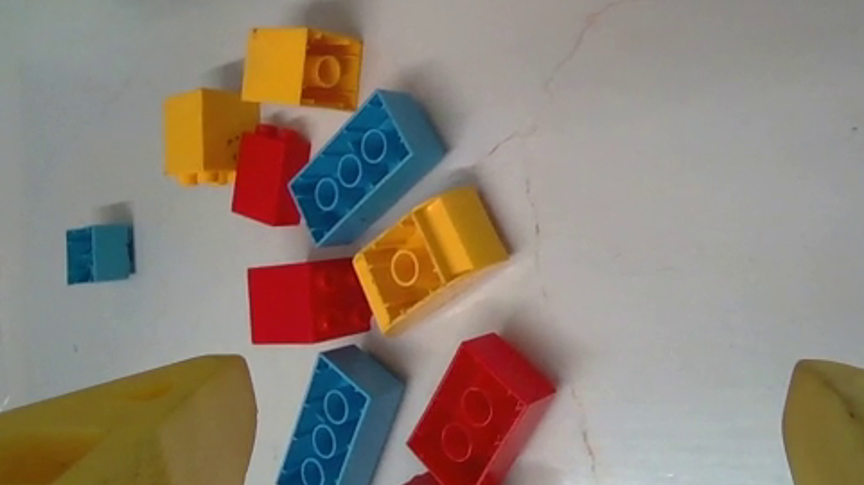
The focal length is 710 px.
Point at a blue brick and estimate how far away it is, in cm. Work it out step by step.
Location: (388, 148)
Endpoints: (333, 140), (395, 202)
Size in the image = √((395 - 333)² + (202 - 140)²) = 88 px
True size ≈ 3.6 cm
Distance from the camera = focal length × true size / size in the image = 710 × 3.6 / 88 = 29.0 cm
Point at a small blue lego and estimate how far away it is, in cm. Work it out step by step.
Location: (101, 252)
Endpoints: (100, 225), (100, 281)
Size in the image = 281 - 225 = 56 px
True size ≈ 3.0 cm
Distance from the camera = focal length × true size / size in the image = 710 × 3.0 / 56 = 38.0 cm
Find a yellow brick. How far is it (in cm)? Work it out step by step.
Location: (415, 266)
Endpoints: (367, 295), (489, 218)
Size in the image = √((489 - 367)² + (295 - 218)²) = 144 px
True size ≈ 5.6 cm
Distance from the camera = focal length × true size / size in the image = 710 × 5.6 / 144 = 27.6 cm
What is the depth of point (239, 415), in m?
0.091
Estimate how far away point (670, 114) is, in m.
0.227
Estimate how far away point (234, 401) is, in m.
0.089
